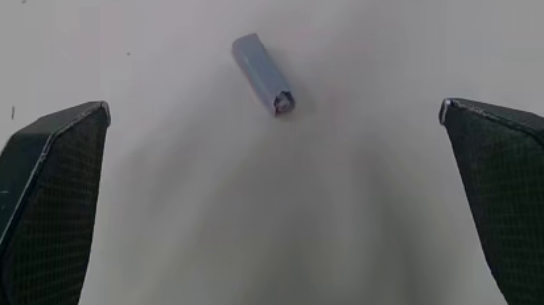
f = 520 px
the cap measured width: 1 cm
